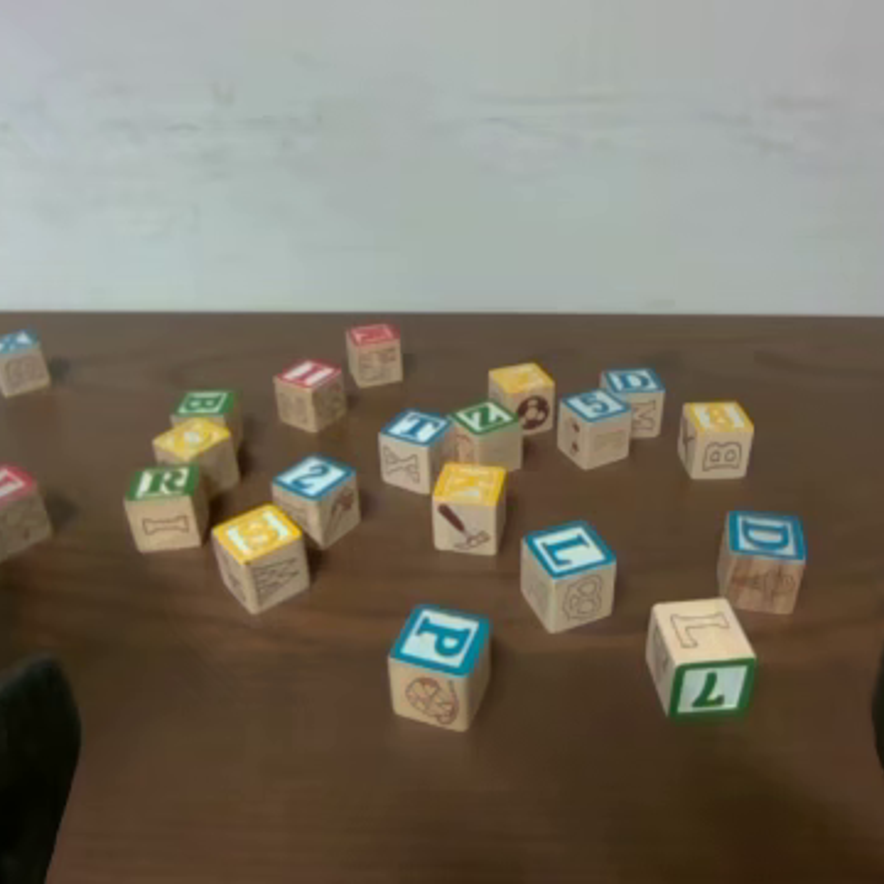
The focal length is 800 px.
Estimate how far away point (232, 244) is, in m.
0.608
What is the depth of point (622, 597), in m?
0.353
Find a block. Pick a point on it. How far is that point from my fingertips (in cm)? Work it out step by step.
Where the fingertips would meet: pixel (469, 731), depth ≈ 9.5 cm
Block: pixel (438, 664), depth ≈ 28.0 cm
Ahead = object depth - fingertip depth = 28.0 - 9.5 = 18.5 cm
Right of the fingertips ≈ -1.1 cm
Down from the fingertips ≈ 4.4 cm
Total distance = √(ahead² + right² + down²) = √(18.5² + (-1.1)² + 4.4²) = 19.0 cm
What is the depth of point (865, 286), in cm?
60.7
